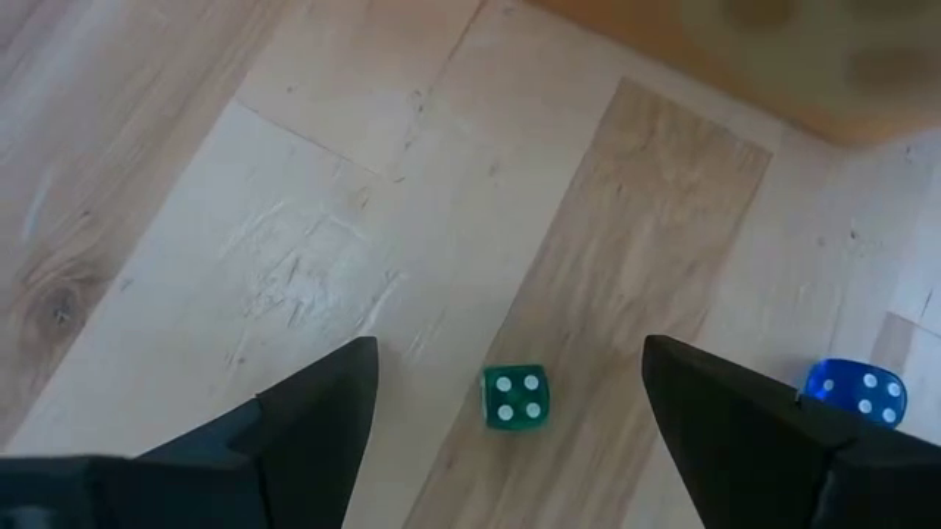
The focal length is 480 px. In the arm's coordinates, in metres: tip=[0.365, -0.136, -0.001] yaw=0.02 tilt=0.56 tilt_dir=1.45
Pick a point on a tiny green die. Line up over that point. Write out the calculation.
Tiny green die: at (513, 397)
Where the gripper would land: (513, 353)
Gap right in the image ~ -0.001 m
Gap up in the image ~ -0.010 m
Image right, in the arm's axes = (cos(yaw), sin(yaw)) = (cos(0.02), sin(0.02)) = (1.000, 0.020)
Image up, in the arm's axes = (-sin(yaw), cos(yaw)) = (-0.020, 1.000)
Move = gap right * image right + gap up * image up = -0.001 * (1.000, 0.020) + (-0.010) * (-0.020, 1.000) = (-0.001, -0.010) m
Goal = tip + move = (0.365, -0.136) + (-0.001, -0.010) = (0.364, -0.146) m
Length of the move = sqrt((-0.001)**2 + (-0.010)**2) = 0.010 m
Already lined up (within 0.02 m)? 0.010 < 0.02, so yes
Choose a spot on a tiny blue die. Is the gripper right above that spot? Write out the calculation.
Tiny blue die: at (856, 393)
Where the gripper would land: (513, 353)
Gap right in the image ~ 0.077 m
Gap up in the image ~ -0.011 m
Image right, in the arm's axes = (cos(yaw), sin(yaw)) = (cos(0.02), sin(0.02)) = (1.000, 0.020)
Image up, in the arm's axes = (-sin(yaw), cos(yaw)) = (-0.020, 1.000)
Move = gap right * image right + gap up * image up = 0.077 * (1.000, 0.020) + (-0.011) * (-0.020, 1.000) = (0.077, -0.009) m
Goal = tip + move = (0.365, -0.136) + (0.077, -0.009) = (0.442, -0.145) m
Length of the move = sqrt(0.077**2 + (-0.009)**2) = 0.078 m
Lined up (within 0.02 m)? 0.078 >= 0.02, so no
